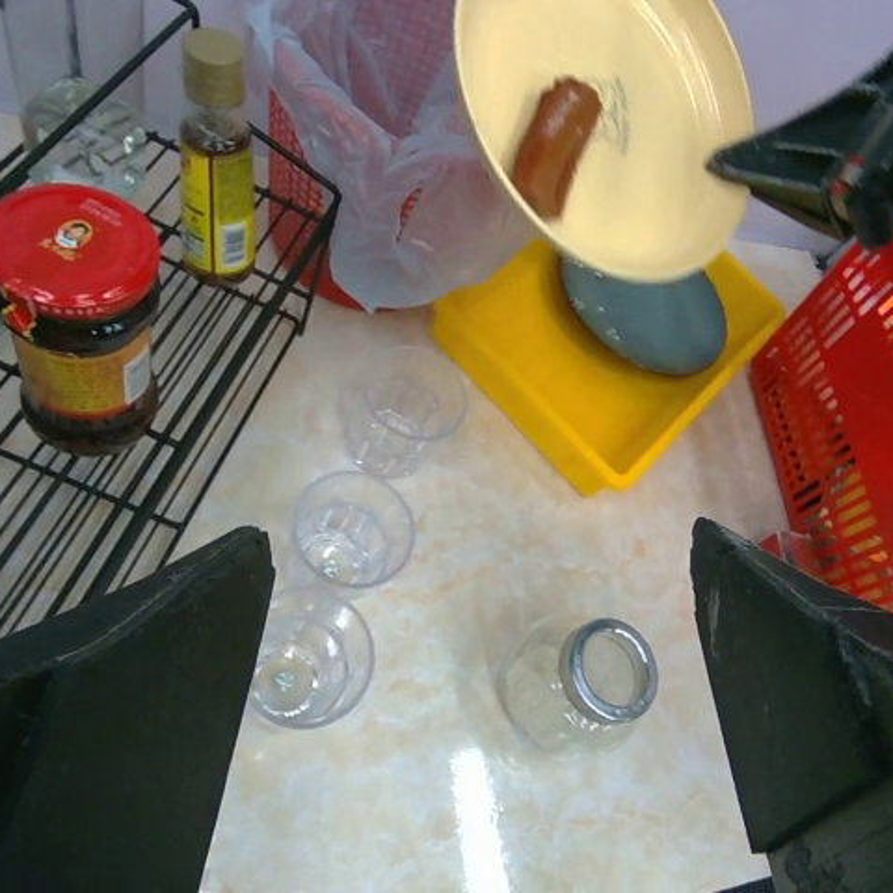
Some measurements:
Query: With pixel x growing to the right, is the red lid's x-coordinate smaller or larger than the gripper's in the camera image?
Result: Smaller.
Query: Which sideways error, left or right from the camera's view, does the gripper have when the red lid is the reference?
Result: Right.
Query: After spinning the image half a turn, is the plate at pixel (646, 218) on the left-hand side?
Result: Yes.
